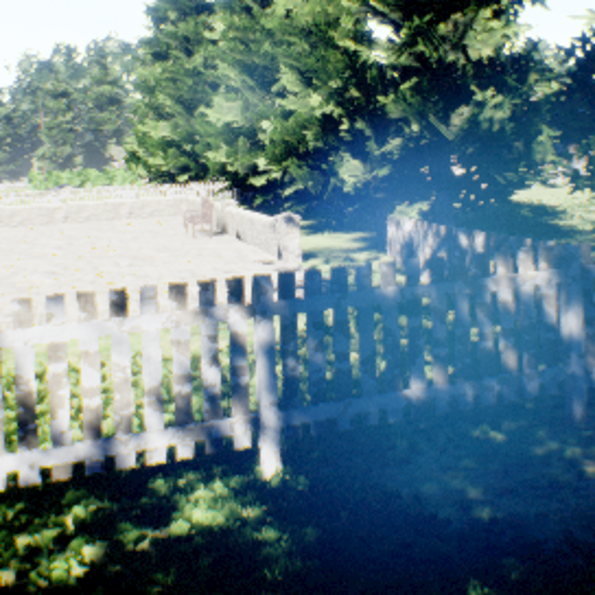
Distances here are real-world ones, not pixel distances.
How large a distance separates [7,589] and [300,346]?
4.72 m

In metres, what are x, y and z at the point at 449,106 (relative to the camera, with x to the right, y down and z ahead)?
(3.33, -4.16, 14.63)

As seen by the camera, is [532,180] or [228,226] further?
[228,226]

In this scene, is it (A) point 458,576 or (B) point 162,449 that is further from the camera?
(B) point 162,449

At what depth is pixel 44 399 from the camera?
24.3ft

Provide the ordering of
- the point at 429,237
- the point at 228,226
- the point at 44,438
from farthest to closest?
the point at 228,226, the point at 429,237, the point at 44,438

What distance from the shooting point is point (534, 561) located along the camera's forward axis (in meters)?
4.16

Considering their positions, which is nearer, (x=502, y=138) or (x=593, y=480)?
(x=593, y=480)

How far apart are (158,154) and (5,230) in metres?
10.5

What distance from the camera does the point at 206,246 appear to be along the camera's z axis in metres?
18.6

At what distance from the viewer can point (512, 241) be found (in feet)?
28.4

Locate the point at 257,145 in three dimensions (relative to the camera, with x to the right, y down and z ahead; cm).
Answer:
(-139, -545, 2425)

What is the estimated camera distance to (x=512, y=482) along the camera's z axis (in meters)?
5.19

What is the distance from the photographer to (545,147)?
1374cm

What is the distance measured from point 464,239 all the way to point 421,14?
21.0ft

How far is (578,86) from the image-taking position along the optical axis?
9.08 m

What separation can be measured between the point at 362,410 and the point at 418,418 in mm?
903

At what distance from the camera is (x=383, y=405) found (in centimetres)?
566

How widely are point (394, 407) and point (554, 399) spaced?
1845 mm

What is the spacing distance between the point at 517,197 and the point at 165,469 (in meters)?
28.6

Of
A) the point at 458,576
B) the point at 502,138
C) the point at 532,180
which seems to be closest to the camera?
the point at 458,576

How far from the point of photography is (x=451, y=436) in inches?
232

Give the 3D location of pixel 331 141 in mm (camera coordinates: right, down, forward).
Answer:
(772, -3453, 14931)
